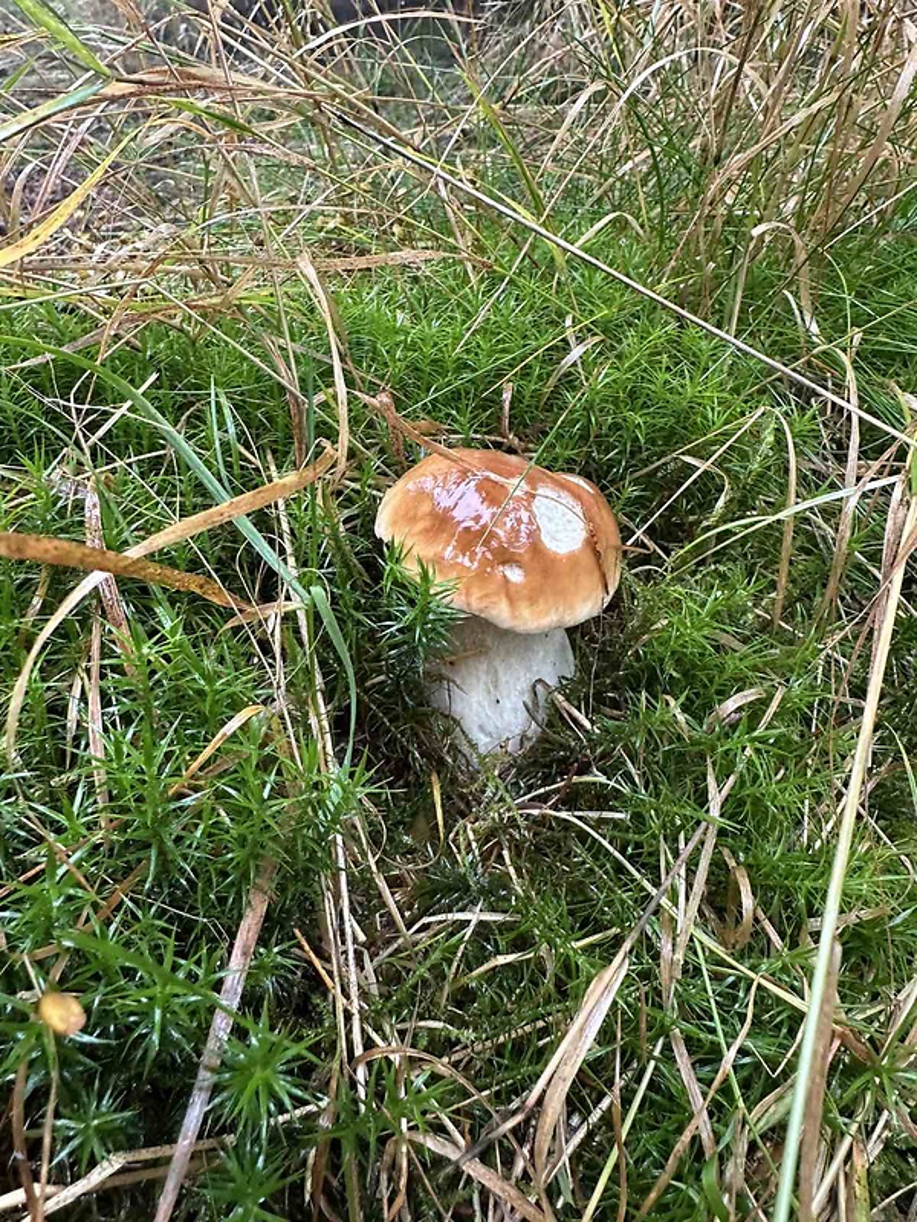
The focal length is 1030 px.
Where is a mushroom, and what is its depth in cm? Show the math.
Pixel: (505, 581)
Endpoints: (486, 449), (520, 749)
Span in pixels = √((520 - 486)² + (749 - 449)²) = 302 px
Physical span ≈ 8.8 cm
Distance from the camera = focal length · physical span / span in pixels = 1030 · 8.8 / 302 = 30.0 cm
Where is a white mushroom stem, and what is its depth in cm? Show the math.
Pixel: (499, 682)
Endpoints: (445, 712), (567, 640)
Span in pixels = √((567 - 445)² + (712 - 640)²) = 142 px
Physical span ≈ 4.5 cm
Distance from the camera = focal length · physical span / span in pixels = 1030 · 4.5 / 142 = 32.6 cm
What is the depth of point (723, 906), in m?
0.29
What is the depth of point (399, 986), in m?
0.27
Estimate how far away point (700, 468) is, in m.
0.35
